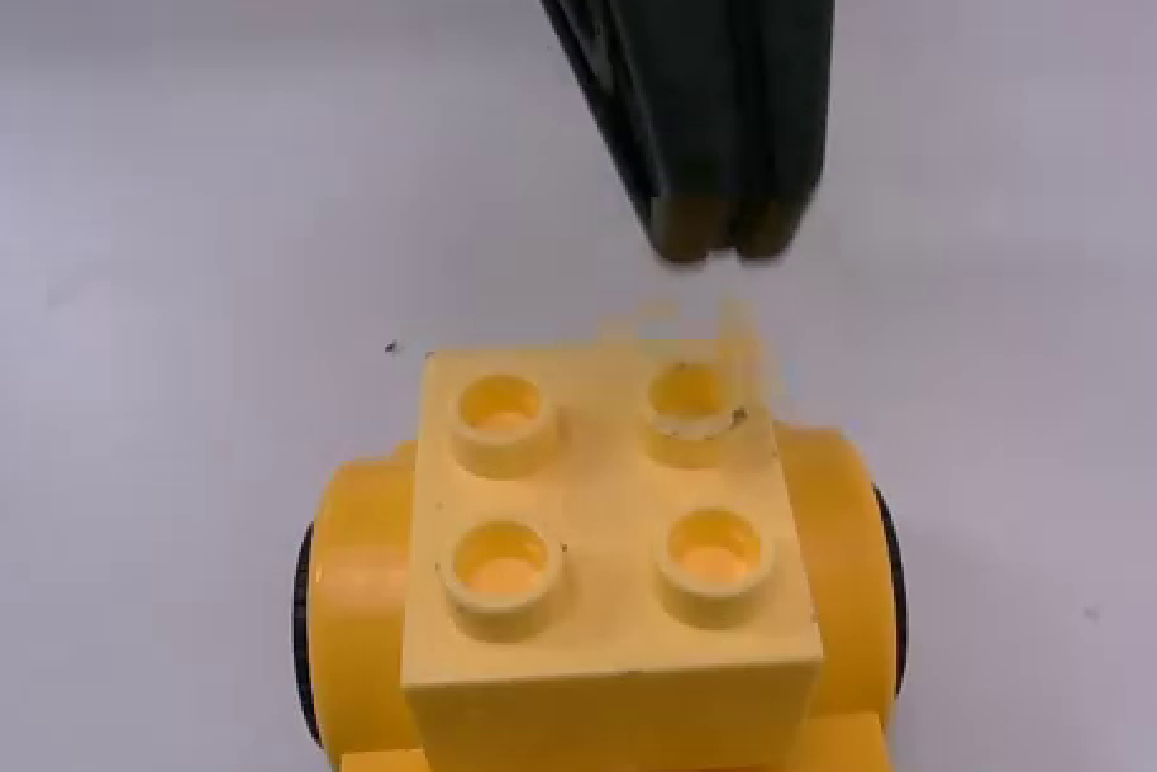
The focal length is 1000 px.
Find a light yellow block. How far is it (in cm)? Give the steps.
Position in the image: (613, 621)
Edge pixels: (407, 572), (799, 549)
Size in pixels = sqrt((799 - 407)^2 + (572 - 549)^2) = 393 px
Physical size: about 3.1 cm
Distance from the camera = focal length * physical size / size in pixels = 1000 * 3.1 / 393 = 7.9 cm
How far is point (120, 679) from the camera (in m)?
0.12
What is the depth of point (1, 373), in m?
0.16
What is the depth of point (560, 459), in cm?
8.7
